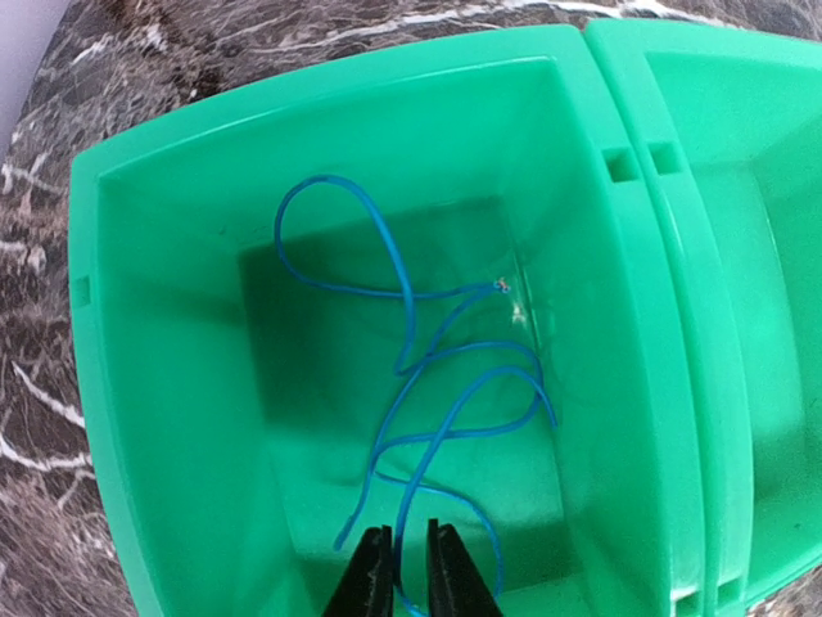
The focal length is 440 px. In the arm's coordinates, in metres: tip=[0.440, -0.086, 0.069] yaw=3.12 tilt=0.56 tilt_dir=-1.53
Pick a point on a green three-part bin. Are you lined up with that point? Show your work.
Green three-part bin: at (623, 167)
Going straight down, the gripper lands at: (415, 488)
Gap right in the image ≈ 0.042 m
Gap up in the image ≈ 0.076 m
Image right, in the arm's axes = (cos(yaw), sin(yaw)) = (cos(3.12), sin(3.12)) = (-1.000, 0.022)
Image up, in the arm's axes = (-sin(yaw), cos(yaw)) = (-0.022, -1.000)
Move = gap right × image right + gap up × image up = 0.042 × (-1.000, 0.022) + 0.076 × (-0.022, -1.000) = (-0.044, -0.075) m
Goal = tip + move = (0.440, -0.086) + (-0.044, -0.075) = (0.396, -0.161) m
Length of the move = √((-0.044)² + (-0.075)²) = 0.087 m
Lined up (within 0.02 m)? 0.087 ≥ 0.02, so no
